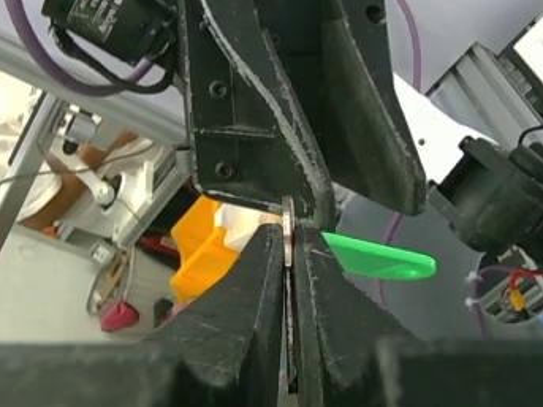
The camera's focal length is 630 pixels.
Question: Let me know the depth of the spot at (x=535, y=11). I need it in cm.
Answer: 72.1 centimetres.

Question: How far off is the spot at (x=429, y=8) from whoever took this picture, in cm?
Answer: 70.8 centimetres.

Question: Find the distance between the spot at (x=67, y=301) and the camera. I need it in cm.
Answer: 273.1 centimetres.

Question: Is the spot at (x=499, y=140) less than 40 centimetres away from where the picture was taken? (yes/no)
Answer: No.

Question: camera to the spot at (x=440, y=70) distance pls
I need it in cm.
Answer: 77.1 centimetres.

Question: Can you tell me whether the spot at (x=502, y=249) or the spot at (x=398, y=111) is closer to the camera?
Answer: The spot at (x=398, y=111).

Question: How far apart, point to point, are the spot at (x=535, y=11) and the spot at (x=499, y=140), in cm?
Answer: 18.5 centimetres.

